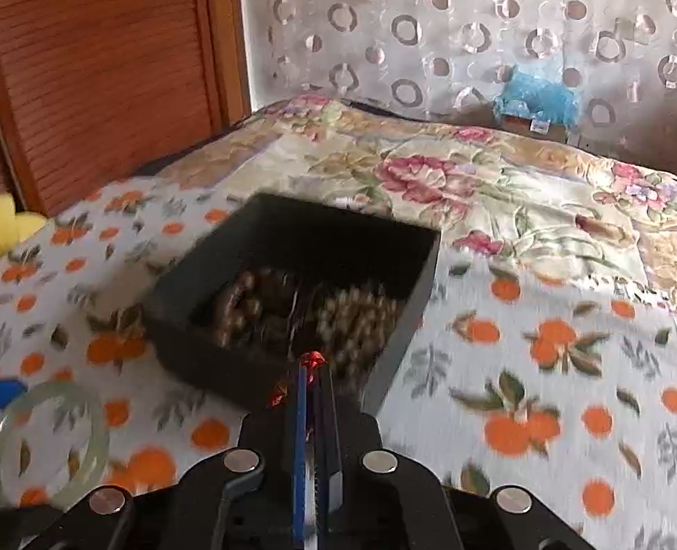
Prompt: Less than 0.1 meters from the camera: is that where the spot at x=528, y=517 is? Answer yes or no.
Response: Yes

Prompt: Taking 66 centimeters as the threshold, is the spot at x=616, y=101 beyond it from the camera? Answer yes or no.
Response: Yes

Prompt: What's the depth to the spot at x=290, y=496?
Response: Approximately 0.074 meters

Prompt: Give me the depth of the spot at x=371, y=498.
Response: Approximately 0.075 meters

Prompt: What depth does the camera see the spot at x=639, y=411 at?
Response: Approximately 0.201 meters

